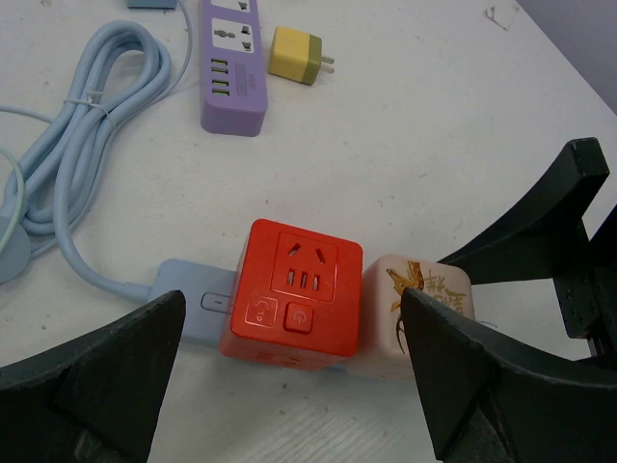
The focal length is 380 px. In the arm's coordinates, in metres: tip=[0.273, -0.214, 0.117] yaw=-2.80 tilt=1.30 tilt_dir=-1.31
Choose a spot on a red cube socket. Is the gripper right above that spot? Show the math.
Red cube socket: pixel (294, 303)
Where the gripper would land: (280, 311)
Gap right in the image ~ 0.006 m
Gap up in the image ~ 0.003 m
Image right, in the arm's axes = (cos(yaw), sin(yaw)) = (cos(-2.80), sin(-2.80)) = (-0.942, -0.335)
Image up, in the arm's axes = (-sin(yaw), cos(yaw)) = (0.335, -0.942)
Move = gap right * image right + gap up * image up = 0.006 * (-0.942, -0.335) + 0.003 * (0.335, -0.942) = (-0.005, -0.005) m
Goal = tip + move = (0.273, -0.214) + (-0.005, -0.005) = (0.268, -0.219) m
Length of the move = sqrt((-0.005)**2 + (-0.005)**2) = 0.007 m
Lined up (within 0.02 m)? 0.007 < 0.02, so yes
